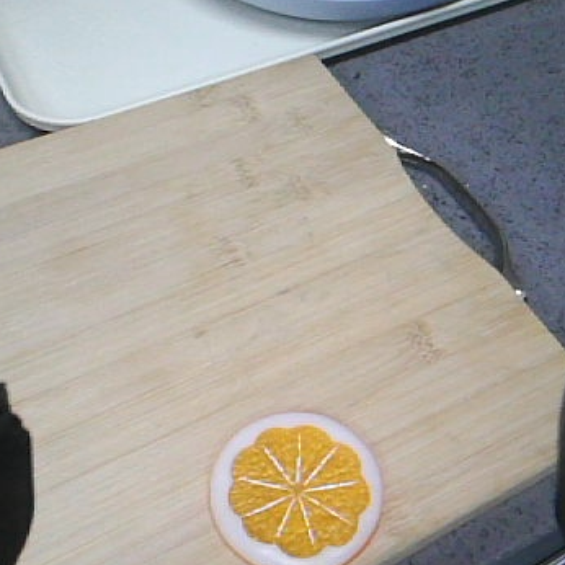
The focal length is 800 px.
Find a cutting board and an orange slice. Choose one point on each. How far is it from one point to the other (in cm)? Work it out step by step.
Cutting board: at (185, 268), depth ≈ 33.0 cm
Orange slice: at (298, 482), depth ≈ 27.3 cm
Difference across the image ≈ 8.8 cm
Depth difference = 33.0 − 27.3 = 5.7 cm
Straight-line distance = √(difference across the image² + depth difference²) = √(8.8² + 5.7²) = 10.5 cm
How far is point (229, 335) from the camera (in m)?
0.312
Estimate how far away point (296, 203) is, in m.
0.356
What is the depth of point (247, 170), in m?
0.366
